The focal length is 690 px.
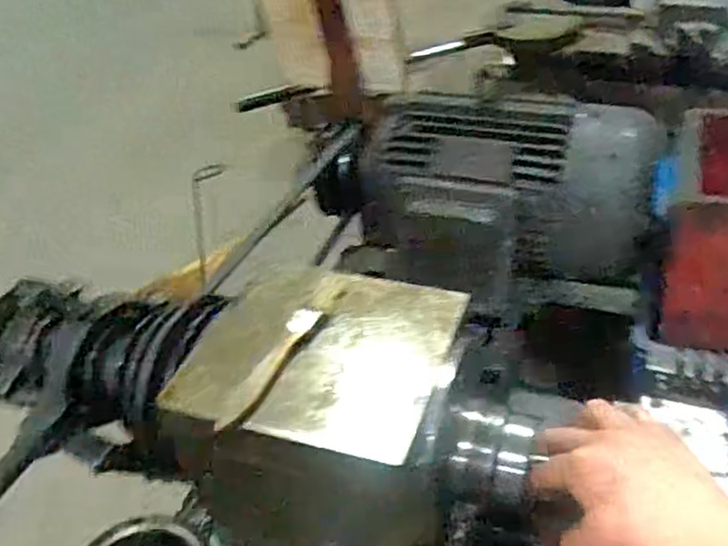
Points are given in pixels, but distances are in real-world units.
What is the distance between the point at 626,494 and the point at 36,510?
4.240 ft

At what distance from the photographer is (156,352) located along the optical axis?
0.525 metres

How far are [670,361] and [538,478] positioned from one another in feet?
0.701

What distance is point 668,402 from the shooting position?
0.573 m

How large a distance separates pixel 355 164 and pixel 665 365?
0.402 metres

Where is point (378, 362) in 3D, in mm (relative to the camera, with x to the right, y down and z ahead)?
(10, 61, 469)

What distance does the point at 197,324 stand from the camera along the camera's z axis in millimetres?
524

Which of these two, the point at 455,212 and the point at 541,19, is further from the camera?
the point at 541,19

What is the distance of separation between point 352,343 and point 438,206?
0.908 feet

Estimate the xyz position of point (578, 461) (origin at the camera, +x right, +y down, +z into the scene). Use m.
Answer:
(0.118, 0.103, 0.374)

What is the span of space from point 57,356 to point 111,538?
0.208 metres

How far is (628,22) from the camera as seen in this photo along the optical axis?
48.35 inches

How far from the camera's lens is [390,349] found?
475mm

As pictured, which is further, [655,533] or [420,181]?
[420,181]

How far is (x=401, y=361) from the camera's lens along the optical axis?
0.468 m

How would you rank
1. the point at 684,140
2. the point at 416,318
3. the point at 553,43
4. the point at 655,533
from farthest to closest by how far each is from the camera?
the point at 553,43
the point at 684,140
the point at 416,318
the point at 655,533

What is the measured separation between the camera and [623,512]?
13.36 inches

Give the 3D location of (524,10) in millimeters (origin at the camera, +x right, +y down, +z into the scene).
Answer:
(310, -506, 1327)

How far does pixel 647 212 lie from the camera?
667mm

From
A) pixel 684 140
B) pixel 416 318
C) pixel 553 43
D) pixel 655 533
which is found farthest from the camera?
pixel 553 43

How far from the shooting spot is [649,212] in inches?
26.25

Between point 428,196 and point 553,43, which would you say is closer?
point 428,196

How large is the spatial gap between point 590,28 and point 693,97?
22.6cm
